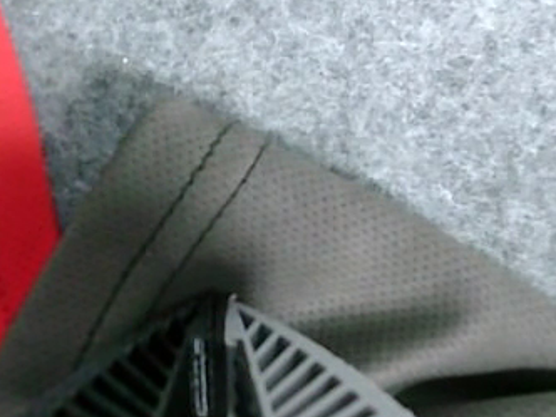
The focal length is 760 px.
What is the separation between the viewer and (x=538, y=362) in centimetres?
14.1

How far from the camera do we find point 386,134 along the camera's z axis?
5.94 inches

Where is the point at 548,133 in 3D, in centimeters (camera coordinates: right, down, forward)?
(5.4, -1.5, 15.6)

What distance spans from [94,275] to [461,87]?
3.16 inches

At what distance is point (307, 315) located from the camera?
0.13m

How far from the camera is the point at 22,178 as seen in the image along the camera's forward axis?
0.14m

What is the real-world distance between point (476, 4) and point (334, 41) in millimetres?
30

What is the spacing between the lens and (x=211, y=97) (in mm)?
146

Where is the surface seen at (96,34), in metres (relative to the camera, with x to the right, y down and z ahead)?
(-0.035, -0.033, 0.142)

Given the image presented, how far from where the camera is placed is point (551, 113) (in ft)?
0.51

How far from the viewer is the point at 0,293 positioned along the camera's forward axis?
0.444ft

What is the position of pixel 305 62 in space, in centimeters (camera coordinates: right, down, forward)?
(0.5, -2.9, 14.8)

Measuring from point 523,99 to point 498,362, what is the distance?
0.05 meters

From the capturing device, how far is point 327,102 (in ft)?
0.49

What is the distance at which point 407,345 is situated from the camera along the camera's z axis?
0.446ft

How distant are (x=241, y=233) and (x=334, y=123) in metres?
0.03

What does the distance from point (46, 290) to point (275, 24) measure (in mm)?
66

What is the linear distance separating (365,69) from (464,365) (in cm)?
5.9
